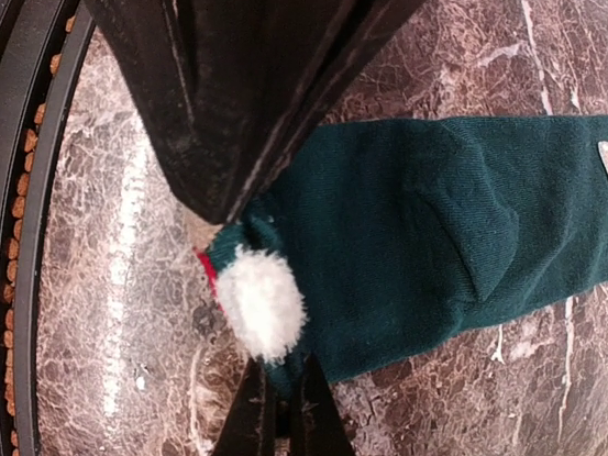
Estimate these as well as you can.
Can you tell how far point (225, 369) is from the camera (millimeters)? Maybe 119 mm.
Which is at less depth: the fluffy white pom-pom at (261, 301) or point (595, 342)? Pretty sure it's the fluffy white pom-pom at (261, 301).
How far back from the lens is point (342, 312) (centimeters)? Approximately 11.9 cm.
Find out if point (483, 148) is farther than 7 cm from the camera yep
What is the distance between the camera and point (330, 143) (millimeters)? Roughly 123 mm.
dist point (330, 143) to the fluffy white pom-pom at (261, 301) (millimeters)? The distance is about 70 mm.
